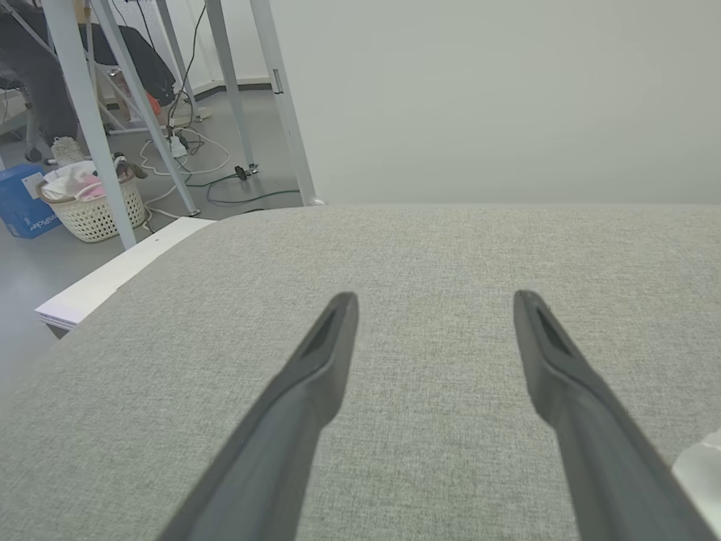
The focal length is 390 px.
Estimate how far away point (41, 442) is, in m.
0.206
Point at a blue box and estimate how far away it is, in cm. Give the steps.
Location: (9, 188)
Endpoints: (7, 169), (35, 236)
Span in pixels = √((35 − 7)² + (236 − 169)²) = 73 px
True span ≈ 21.0 cm
Depth = focal length × true span / span in pixels = 390 × 21.0 / 73 = 112.2 cm
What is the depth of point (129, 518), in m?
0.169
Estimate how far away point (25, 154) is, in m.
1.820
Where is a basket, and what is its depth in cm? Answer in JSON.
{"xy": [87, 219], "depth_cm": 109.3}
